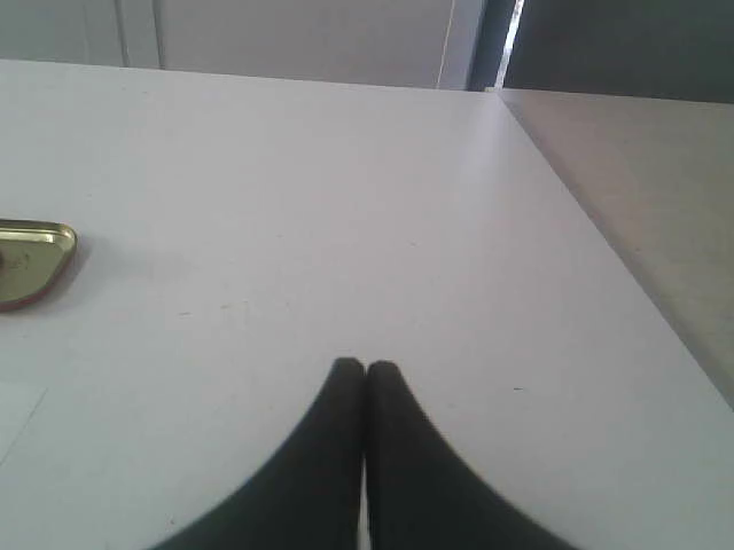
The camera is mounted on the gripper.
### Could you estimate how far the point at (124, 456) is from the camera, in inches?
Looks like 11.0in.

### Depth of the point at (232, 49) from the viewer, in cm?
About 79.8cm.

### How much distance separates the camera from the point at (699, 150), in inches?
Close to 24.5in.

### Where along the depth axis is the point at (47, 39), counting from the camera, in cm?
It's 77.7cm away.

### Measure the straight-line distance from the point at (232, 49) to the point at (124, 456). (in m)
I'd say 0.648m.

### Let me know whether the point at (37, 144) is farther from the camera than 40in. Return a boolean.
false

